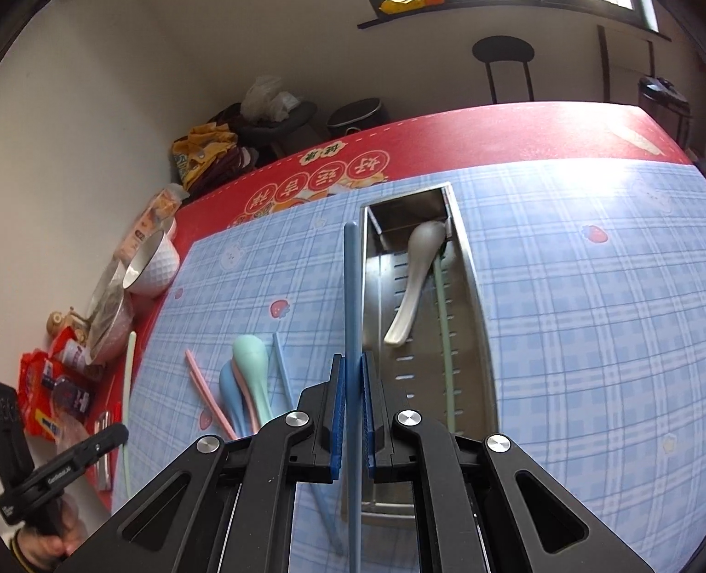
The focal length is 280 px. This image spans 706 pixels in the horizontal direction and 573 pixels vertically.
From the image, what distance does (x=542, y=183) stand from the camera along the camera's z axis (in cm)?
26.0

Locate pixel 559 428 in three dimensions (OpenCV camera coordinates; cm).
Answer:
(14.4, 9.7, 14.0)

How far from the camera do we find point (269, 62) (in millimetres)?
900

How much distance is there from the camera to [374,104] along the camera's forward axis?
3.091ft

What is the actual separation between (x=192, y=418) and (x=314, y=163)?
46.2 cm

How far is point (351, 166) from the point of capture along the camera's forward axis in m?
0.432

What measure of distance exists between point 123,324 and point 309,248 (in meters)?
0.419

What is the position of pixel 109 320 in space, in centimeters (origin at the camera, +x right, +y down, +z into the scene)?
(-47.6, 6.0, 40.2)

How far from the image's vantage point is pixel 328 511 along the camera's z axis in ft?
0.558

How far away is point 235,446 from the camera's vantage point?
0.065m

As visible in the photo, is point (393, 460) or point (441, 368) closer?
point (393, 460)

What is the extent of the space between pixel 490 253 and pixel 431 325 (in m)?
0.091

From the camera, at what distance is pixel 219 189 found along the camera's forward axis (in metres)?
0.662

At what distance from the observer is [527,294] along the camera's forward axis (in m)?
0.206

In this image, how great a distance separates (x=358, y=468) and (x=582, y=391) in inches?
6.66

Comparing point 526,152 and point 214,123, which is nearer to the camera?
point 526,152

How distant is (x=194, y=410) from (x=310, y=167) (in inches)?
17.36

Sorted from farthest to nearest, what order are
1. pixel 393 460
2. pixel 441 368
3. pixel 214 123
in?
pixel 214 123 → pixel 441 368 → pixel 393 460

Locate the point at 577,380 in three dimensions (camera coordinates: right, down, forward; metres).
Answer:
(0.165, 0.067, 0.151)

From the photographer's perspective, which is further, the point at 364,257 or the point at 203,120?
the point at 203,120

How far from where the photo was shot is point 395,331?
0.740 feet

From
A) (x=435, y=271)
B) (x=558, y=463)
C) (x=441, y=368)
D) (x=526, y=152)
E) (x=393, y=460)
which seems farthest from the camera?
(x=526, y=152)

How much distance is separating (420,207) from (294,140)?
115.4 centimetres
